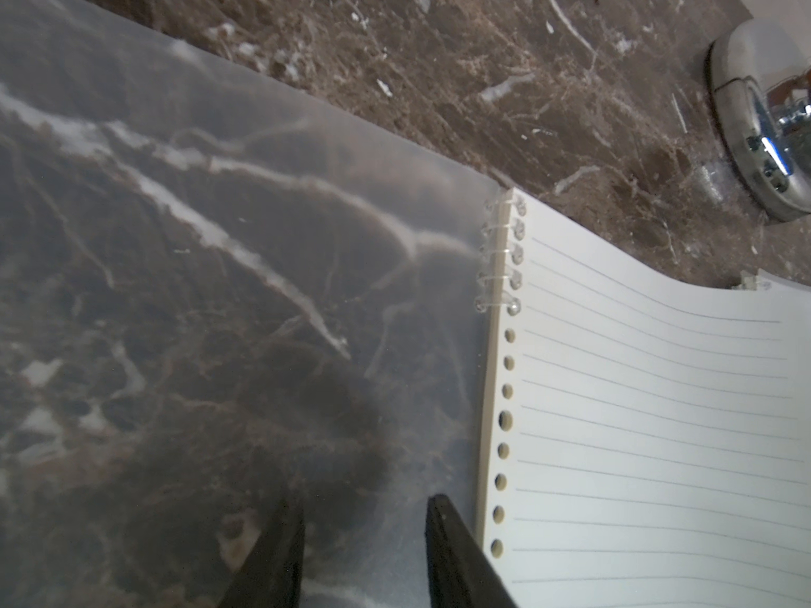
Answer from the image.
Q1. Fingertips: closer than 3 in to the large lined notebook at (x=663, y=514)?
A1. no

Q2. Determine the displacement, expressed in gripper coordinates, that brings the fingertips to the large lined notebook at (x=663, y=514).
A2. right 5.3 in; down 2.3 in; forward 1.6 in

